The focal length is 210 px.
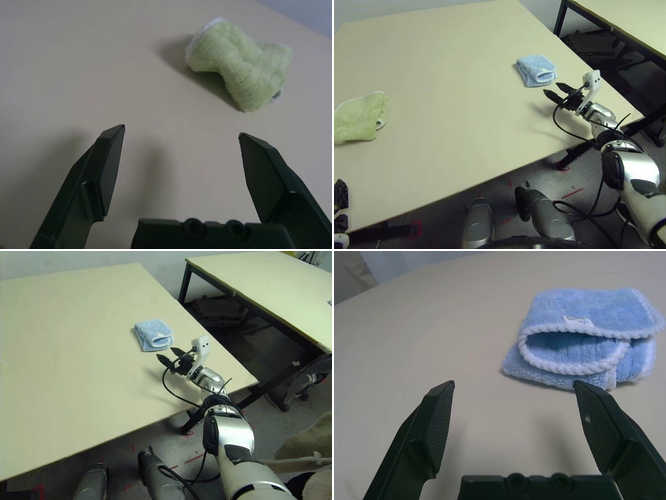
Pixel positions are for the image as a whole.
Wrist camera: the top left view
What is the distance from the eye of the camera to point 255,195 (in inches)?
4.12

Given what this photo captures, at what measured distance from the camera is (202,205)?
6.52 inches

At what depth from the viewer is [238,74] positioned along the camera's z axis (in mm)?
210

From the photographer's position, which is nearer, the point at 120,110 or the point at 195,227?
the point at 195,227

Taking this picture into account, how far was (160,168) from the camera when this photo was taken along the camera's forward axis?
0.177 m

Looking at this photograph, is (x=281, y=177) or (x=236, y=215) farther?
(x=236, y=215)

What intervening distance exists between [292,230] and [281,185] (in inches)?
0.68

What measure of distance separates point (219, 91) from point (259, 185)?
16.2 cm

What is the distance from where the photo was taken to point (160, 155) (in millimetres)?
184

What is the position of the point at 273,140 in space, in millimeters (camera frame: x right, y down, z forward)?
(115, 17, 221)

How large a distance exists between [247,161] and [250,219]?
7.8 cm

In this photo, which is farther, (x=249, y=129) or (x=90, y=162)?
(x=249, y=129)

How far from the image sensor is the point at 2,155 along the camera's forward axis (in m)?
0.155

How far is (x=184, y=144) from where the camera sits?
19.5 cm

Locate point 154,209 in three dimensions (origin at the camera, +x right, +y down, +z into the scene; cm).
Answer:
(-0.9, 6.4, 15.7)

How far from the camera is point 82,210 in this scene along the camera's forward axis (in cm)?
7.8

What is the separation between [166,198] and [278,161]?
96 mm
